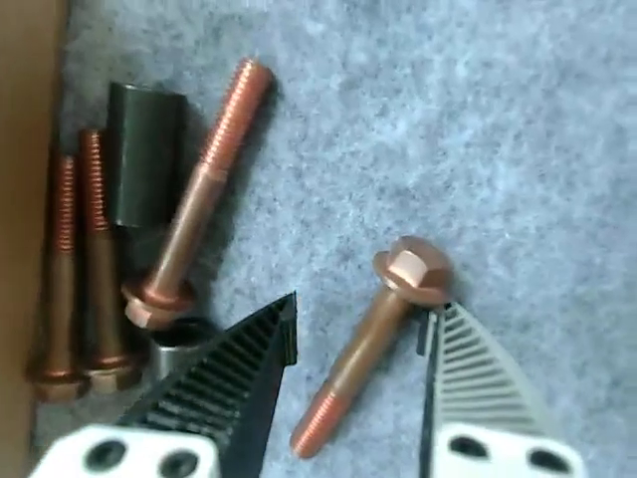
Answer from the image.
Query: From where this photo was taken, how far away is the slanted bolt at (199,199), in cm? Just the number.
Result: 11.1
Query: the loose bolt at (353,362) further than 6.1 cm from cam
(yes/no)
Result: yes
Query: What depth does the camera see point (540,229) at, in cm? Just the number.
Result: 10.4
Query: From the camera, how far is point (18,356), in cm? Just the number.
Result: 13.2
